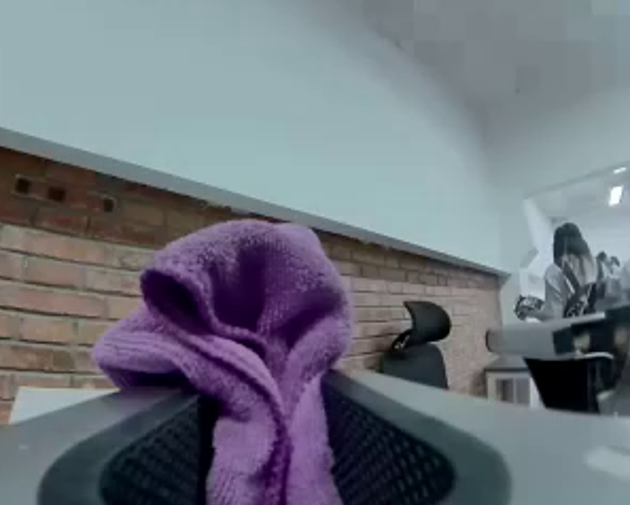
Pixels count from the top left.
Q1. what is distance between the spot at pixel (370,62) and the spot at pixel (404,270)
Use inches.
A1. It comes to 41.2 in.

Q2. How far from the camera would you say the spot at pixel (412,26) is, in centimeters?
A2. The camera is 181.5 cm from the spot at pixel (412,26).

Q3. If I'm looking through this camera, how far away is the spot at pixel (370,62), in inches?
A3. Roughly 57.4 in.

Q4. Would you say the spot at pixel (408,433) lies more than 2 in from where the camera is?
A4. yes

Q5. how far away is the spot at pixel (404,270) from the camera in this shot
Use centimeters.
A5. It's 155.1 cm away.

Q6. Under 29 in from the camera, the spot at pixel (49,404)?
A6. yes

